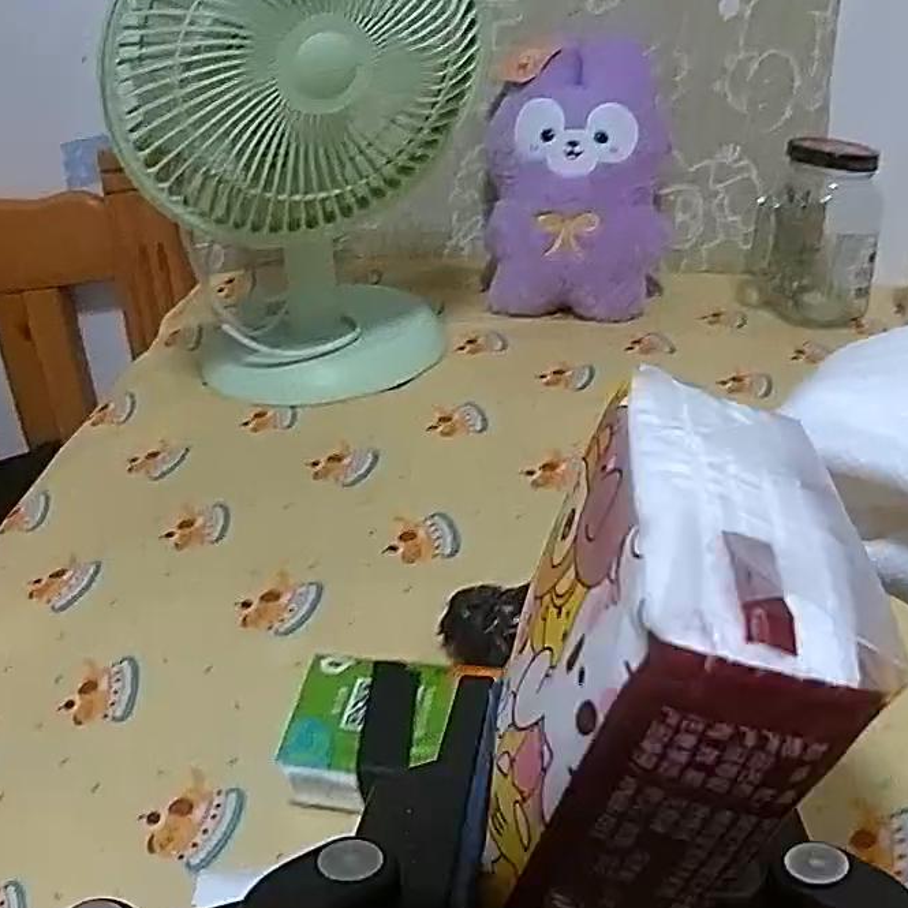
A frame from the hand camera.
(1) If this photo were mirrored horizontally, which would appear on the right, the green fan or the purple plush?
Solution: the green fan
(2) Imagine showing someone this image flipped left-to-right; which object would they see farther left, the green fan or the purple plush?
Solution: the purple plush
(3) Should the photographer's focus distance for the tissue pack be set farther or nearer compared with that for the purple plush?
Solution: nearer
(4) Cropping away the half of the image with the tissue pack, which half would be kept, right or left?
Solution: left
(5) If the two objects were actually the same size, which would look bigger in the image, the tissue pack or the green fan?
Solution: the tissue pack
